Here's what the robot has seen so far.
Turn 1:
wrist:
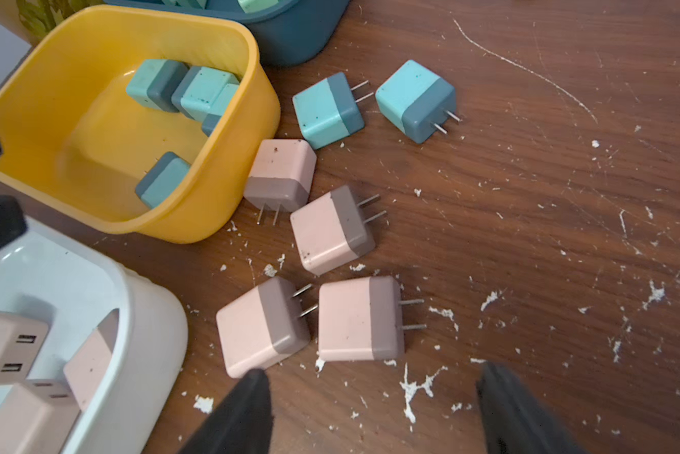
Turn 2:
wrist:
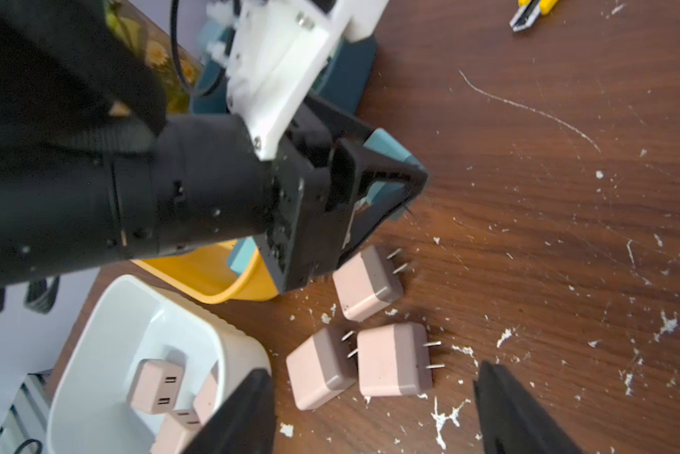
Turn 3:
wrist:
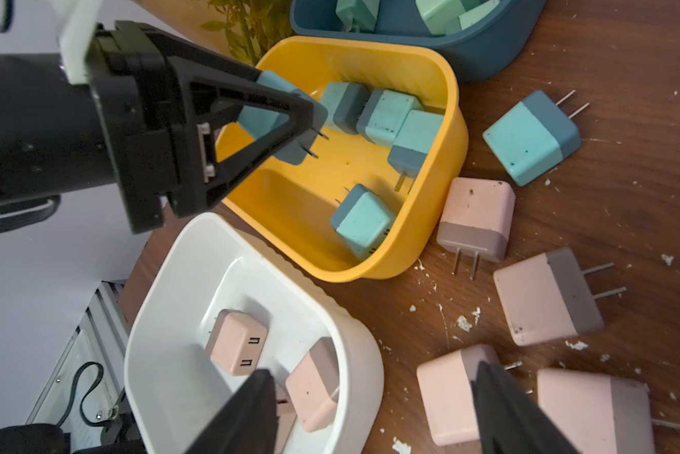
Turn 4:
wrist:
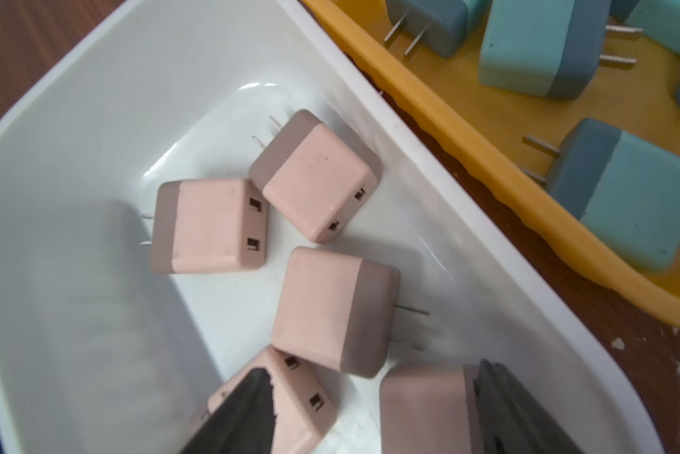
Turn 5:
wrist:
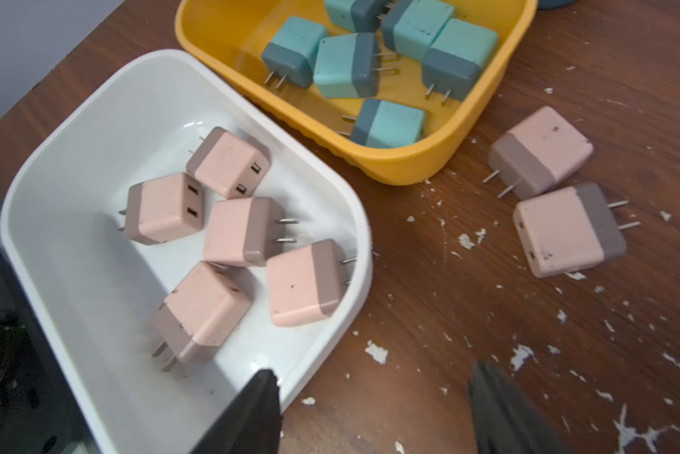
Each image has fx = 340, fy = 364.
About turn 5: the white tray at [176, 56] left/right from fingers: Left: 0.14 metres
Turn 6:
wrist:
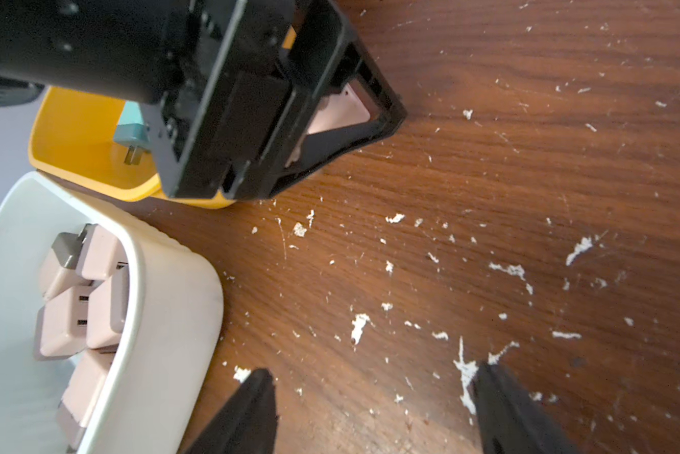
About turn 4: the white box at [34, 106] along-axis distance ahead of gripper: 0.08 metres
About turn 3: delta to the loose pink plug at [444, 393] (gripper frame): Right: 0.05 metres, down: 0.10 metres, forward: 0.07 metres
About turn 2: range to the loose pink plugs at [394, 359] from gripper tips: 0.15 metres
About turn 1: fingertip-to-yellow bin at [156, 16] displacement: Left: 0.18 metres, up: 0.08 metres, forward: 0.26 metres
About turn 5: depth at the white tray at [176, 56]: 0.26 metres
